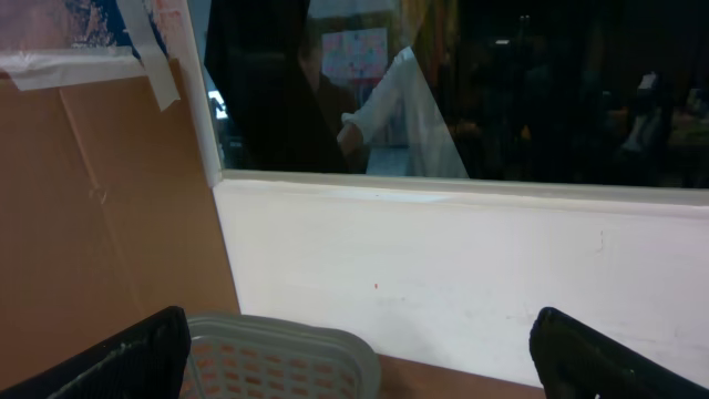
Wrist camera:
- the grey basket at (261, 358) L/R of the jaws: left
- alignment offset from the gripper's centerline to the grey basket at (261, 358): 121 millimeters left / 309 millimeters down
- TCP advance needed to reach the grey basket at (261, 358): 249 millimeters
